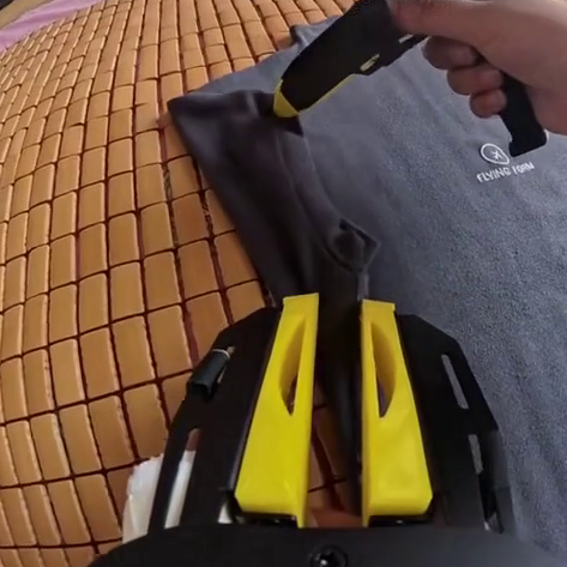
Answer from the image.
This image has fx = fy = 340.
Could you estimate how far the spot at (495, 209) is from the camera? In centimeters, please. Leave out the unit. 20.3
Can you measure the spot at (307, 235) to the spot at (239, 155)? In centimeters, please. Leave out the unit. 8.1
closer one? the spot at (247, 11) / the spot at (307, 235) spot at (307, 235)
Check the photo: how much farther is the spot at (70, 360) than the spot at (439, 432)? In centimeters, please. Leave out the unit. 11.2
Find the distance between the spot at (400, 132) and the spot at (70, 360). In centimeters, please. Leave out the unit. 27.6
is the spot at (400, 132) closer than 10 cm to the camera No
